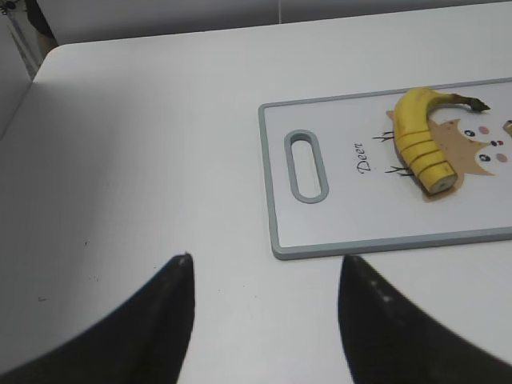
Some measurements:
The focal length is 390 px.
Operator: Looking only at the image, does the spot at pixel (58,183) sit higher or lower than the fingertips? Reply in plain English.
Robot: The spot at pixel (58,183) is higher in the image.
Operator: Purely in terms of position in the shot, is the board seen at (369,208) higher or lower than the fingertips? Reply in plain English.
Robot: In the shot, the board seen at (369,208) appears higher than the fingertips.
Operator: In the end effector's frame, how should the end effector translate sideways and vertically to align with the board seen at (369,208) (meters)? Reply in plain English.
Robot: The alignment correction needed for the board seen at (369,208) in gripper coordinates is 0.110 m right and 0.096 m down.
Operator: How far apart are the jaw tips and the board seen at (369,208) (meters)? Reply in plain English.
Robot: Measured at the fingertips, my distance to the board seen at (369,208) is 0.304 m.
